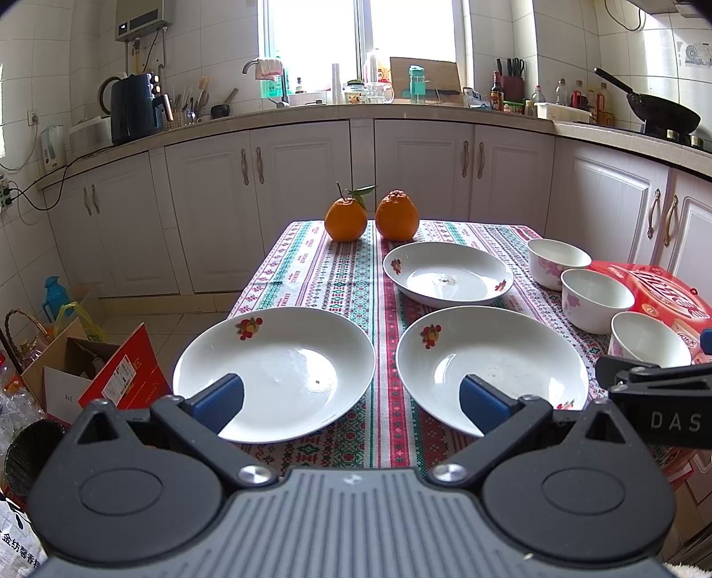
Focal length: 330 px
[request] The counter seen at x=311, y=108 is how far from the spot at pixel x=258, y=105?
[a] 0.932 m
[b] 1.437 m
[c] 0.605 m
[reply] [c]
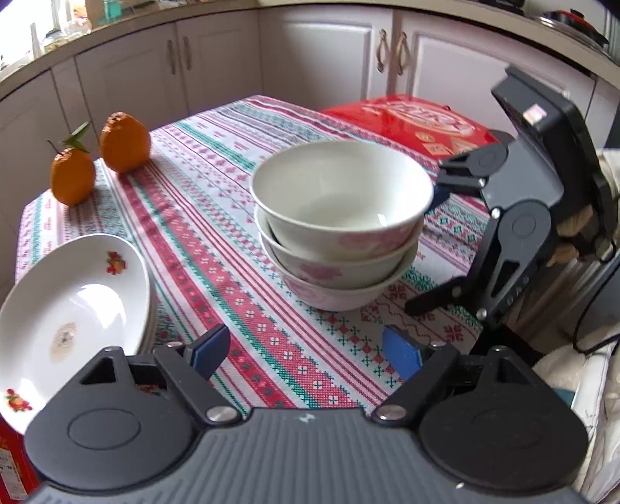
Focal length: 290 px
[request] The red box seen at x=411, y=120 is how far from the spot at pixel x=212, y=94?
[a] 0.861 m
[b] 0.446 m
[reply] [a]
